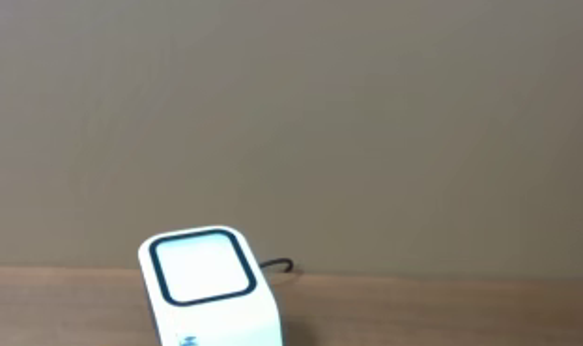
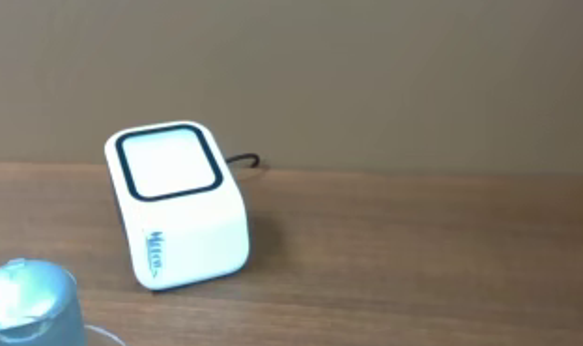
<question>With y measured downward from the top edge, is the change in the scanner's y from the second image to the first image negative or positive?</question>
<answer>positive</answer>
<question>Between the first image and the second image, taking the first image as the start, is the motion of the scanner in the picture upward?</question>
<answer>yes</answer>
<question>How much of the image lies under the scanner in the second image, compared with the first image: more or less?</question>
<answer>more</answer>
